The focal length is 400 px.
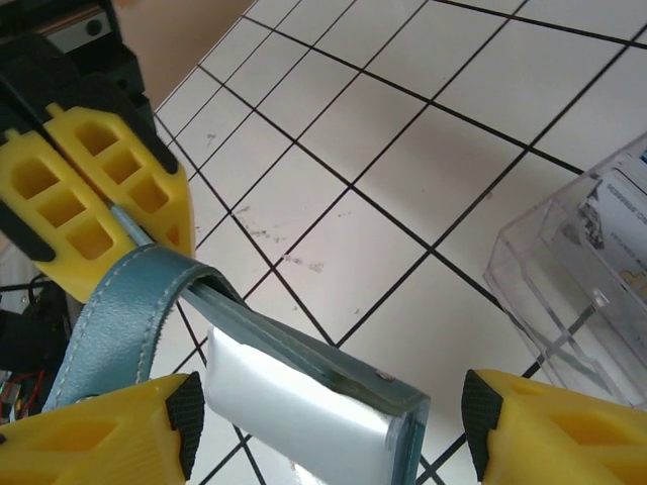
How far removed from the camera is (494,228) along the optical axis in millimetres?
271

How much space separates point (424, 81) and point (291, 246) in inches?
7.53

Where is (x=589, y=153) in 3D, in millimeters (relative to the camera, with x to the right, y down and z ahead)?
(176, -62, 260)

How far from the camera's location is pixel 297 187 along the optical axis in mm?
384

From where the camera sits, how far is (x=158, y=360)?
38.1 centimetres

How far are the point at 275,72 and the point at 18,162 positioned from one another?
42.4cm

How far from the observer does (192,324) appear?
14.83 inches

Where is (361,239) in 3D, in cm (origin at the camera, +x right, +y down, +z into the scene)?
(3.1, -0.5, 32.2)

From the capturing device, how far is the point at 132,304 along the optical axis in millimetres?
88

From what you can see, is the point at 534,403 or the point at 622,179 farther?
the point at 622,179

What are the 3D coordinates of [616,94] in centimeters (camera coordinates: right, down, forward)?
(19.8, -10.3, 26.7)

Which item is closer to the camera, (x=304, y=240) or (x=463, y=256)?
(x=463, y=256)

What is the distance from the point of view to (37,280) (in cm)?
54.7

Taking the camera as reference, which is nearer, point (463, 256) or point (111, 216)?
point (111, 216)

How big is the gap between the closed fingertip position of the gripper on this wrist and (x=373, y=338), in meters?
0.193

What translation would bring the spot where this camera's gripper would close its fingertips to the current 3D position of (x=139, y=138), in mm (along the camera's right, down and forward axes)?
(-63, -70, 37)

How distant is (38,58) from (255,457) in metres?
0.271

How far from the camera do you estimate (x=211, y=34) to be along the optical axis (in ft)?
2.066

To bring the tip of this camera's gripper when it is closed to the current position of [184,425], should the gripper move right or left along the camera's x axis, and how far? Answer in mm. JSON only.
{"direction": "left", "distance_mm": 32}

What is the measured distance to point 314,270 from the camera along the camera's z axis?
1.091 ft

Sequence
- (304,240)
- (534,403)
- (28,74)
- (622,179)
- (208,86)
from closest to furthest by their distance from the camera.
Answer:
(534,403)
(28,74)
(622,179)
(304,240)
(208,86)

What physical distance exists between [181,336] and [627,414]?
1.202ft

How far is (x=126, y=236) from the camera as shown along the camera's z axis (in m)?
0.124

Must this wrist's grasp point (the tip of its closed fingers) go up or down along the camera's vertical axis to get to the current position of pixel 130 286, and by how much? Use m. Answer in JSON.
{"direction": "up", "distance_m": 0.025}

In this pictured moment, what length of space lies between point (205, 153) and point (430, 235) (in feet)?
1.038

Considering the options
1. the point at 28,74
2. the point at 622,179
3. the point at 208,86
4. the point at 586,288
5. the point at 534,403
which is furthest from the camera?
the point at 208,86

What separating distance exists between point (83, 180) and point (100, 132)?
18 mm
